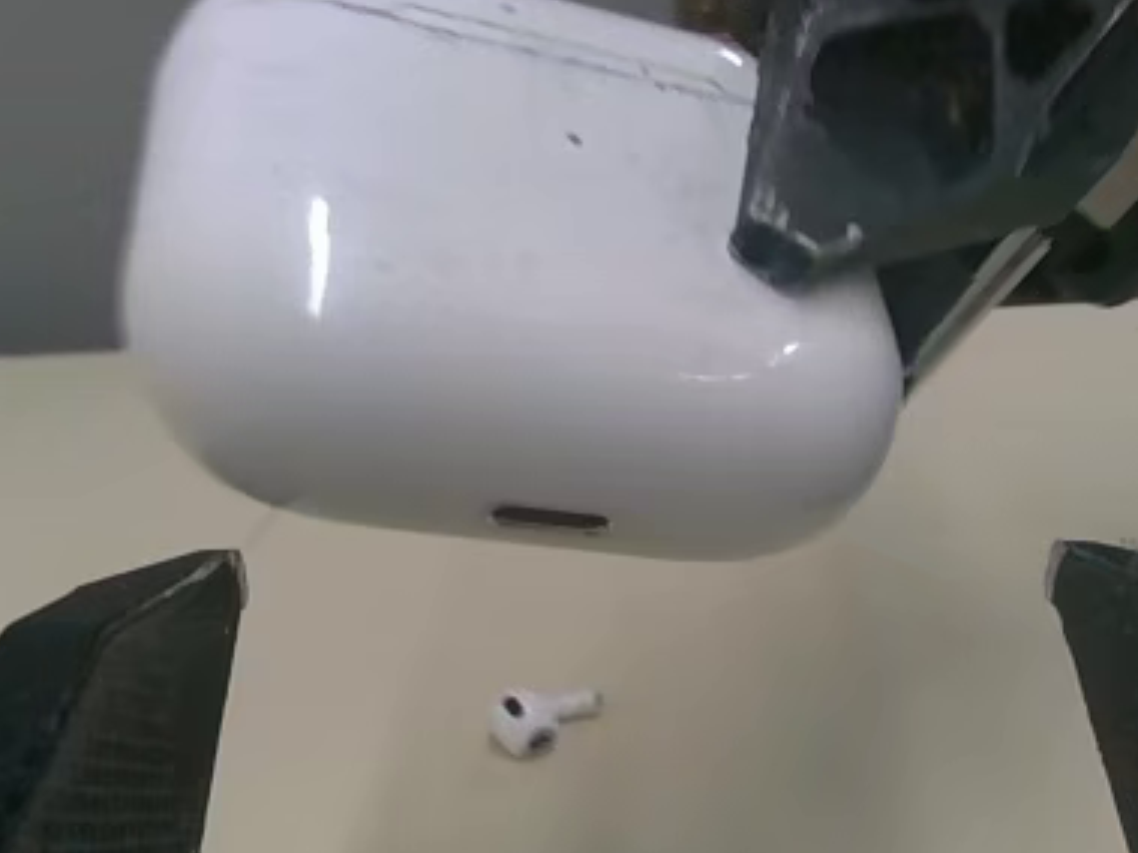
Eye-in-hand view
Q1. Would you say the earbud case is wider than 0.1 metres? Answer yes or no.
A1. No.

